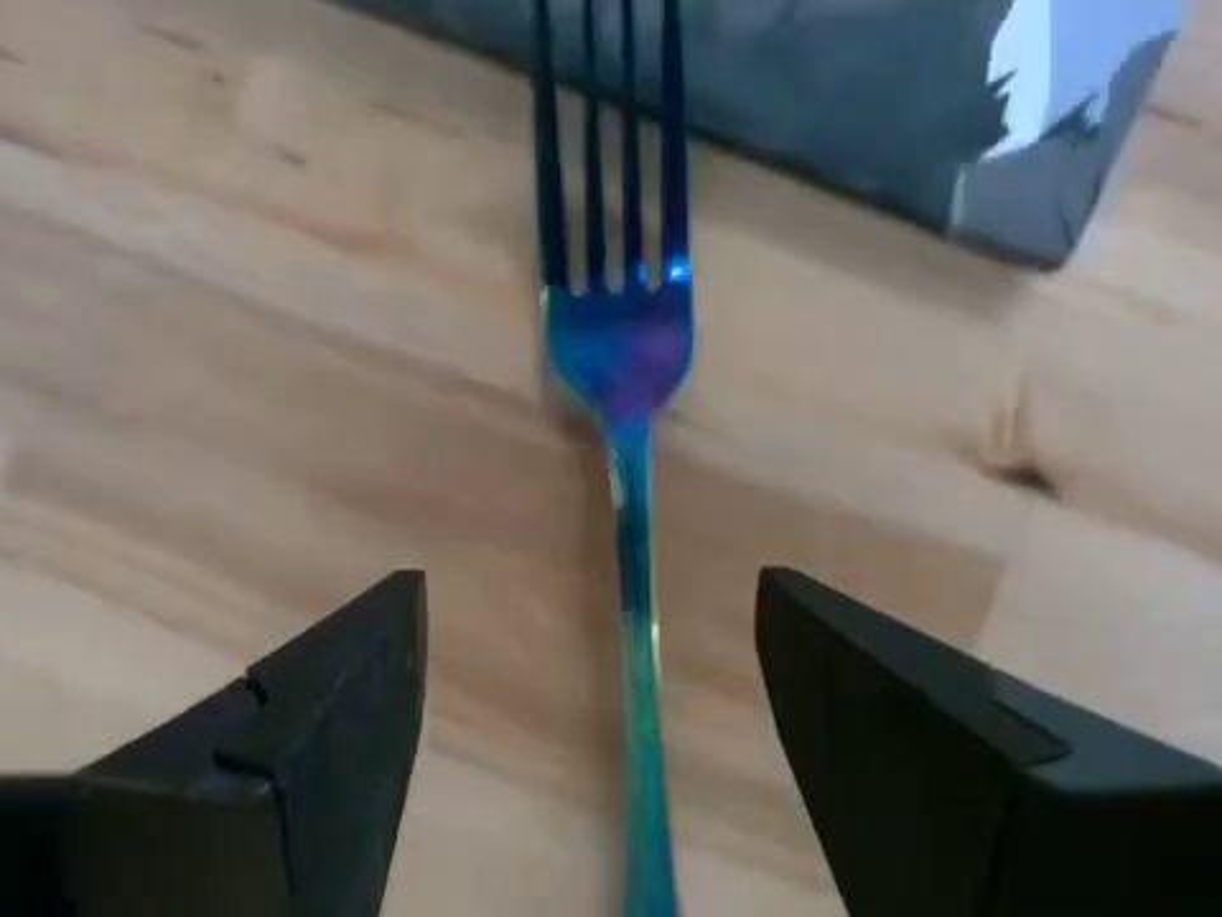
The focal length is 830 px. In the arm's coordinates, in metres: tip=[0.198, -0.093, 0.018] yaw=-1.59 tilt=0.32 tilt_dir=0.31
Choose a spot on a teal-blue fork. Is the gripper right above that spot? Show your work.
Teal-blue fork: pixel (625, 383)
Going straight down, the gripper lands at: (610, 556)
Error right in the image ≈ 0.001 m
Error up in the image ≈ 0.030 m
Image right, in the arm's axes = (cos(yaw), sin(yaw)) = (cos(-1.59), sin(-1.59)) = (-0.019, -1.000)
Image up, in the arm's axes = (-sin(yaw), cos(yaw)) = (1.000, -0.019)
Move = error right × image right + error up × image up = 0.001 × (-0.019, -1.000) + 0.030 × (1.000, -0.019) = (0.030, -0.002) m
Goal = tip + move = (0.198, -0.093) + (0.030, -0.002) = (0.228, -0.095) m
Length of the move = √(0.030² + (-0.002)²) = 0.030 m
Lined up (within 0.02 m)? 0.030 ≥ 0.02, so no
